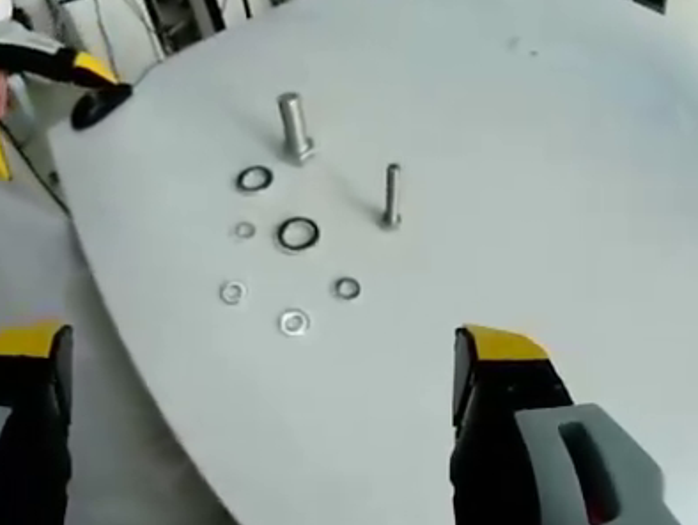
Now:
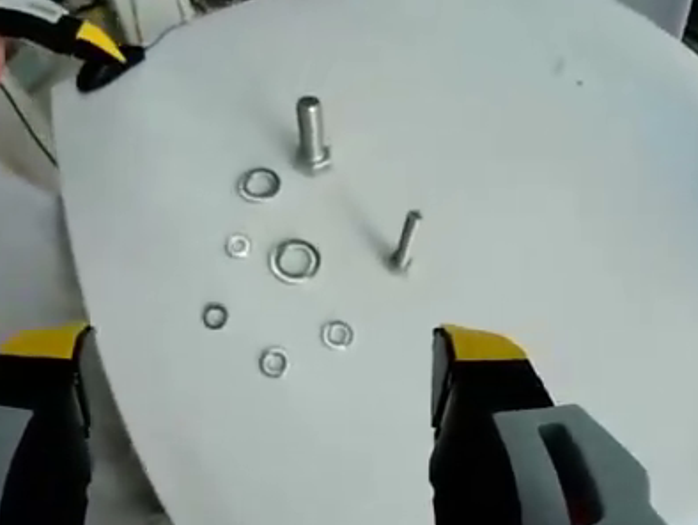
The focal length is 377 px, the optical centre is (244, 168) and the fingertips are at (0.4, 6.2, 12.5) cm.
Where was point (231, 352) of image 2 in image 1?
[250, 321]
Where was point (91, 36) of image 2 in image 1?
[87, 64]
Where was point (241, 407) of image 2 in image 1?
[266, 368]
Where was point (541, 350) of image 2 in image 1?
[537, 298]
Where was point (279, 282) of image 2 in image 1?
[285, 255]
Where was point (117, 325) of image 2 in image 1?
[140, 317]
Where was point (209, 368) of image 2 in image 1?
[233, 338]
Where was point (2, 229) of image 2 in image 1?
[21, 247]
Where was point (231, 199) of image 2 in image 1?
[231, 195]
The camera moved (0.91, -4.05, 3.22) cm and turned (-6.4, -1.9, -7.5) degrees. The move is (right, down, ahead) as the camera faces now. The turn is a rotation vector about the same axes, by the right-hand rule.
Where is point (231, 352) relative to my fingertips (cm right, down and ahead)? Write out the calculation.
Match in image 1: (250, 321)
Lens distortion: too large to triangulate
Estimated depth ≈ 22.0 cm
Right of the camera ≈ -0.9 cm
Down from the camera ≈ 11.7 cm
From the fingertips = (right, down, depth) - fingertips = (-0.9, 11.7, 22.0) - (0.4, 6.2, 12.5) = (-1.3, 5.5, 9.5) cm
Between the fingers? no
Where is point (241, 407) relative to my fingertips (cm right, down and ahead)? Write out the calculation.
Match in image 1: (266, 368)
Lens distortion: too large to triangulate
Estimated depth ≈ 19.4 cm
Right of the camera ≈ -0.2 cm
Down from the camera ≈ 14.3 cm
From the fingertips = (right, down, depth) - fingertips = (-0.2, 14.3, 19.4) - (0.4, 6.2, 12.5) = (-0.6, 8.1, 6.9) cm
Between the fingers? no
